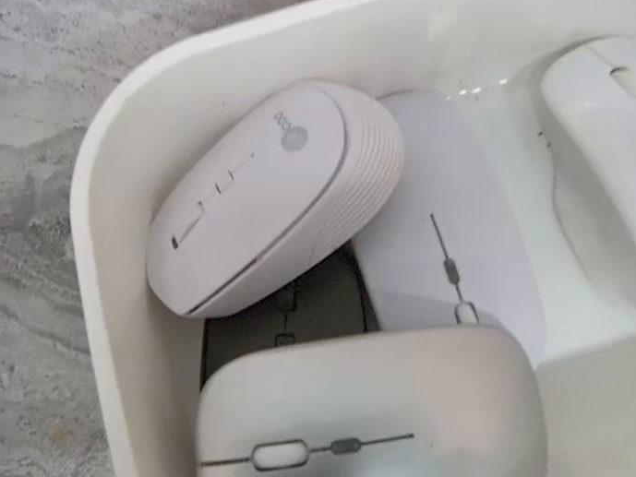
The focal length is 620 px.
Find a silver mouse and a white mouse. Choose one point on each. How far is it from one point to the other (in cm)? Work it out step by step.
Silver mouse: at (374, 439), depth ≈ 16.9 cm
White mouse: at (300, 174), depth ≈ 19.2 cm
Difference in the image plane ≈ 7.2 cm
Depth difference = 19.2 - 16.9 = 2.3 cm
Distance = √(difference in the image plane² + depth difference²) = √(7.2² + 2.3²) = 7.6 cm
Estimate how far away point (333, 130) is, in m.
0.194
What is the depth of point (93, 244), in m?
0.178
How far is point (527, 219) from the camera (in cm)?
23.6
